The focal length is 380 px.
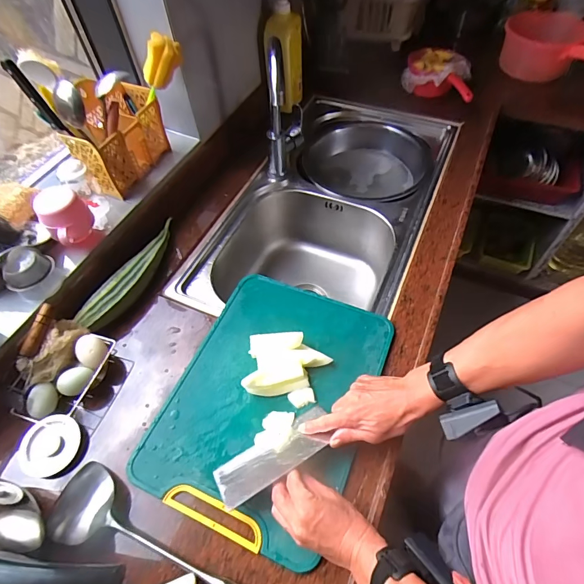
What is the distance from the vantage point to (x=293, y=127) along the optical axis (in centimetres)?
89.4

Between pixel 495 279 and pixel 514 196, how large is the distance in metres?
0.415

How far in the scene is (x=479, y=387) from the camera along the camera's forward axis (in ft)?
1.468

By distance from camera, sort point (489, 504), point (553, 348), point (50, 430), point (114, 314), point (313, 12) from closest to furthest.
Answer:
point (489, 504), point (553, 348), point (50, 430), point (114, 314), point (313, 12)

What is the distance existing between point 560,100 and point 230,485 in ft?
4.341

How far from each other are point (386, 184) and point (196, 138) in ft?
1.668

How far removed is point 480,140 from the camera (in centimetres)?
95.9

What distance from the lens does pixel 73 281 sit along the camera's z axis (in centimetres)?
67.1

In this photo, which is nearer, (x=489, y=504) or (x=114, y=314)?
(x=489, y=504)

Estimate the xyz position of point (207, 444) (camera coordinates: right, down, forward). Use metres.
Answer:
(-0.126, 0.227, 0.571)

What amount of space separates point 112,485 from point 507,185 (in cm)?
140.8

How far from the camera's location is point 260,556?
0.492m

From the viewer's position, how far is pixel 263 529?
0.508m

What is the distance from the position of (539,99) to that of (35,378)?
1.381 m

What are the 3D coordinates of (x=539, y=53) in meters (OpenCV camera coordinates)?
(0.676, -0.649, 1.045)

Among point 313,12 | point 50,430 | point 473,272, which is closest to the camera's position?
point 50,430

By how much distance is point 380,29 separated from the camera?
118.3cm

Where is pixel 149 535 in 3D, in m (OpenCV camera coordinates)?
(-0.189, 0.323, 0.509)

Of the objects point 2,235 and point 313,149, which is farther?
point 313,149

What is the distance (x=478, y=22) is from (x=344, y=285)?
1006mm

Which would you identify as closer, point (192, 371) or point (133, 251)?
point (192, 371)

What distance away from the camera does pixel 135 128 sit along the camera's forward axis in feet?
2.385

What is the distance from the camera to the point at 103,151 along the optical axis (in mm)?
677
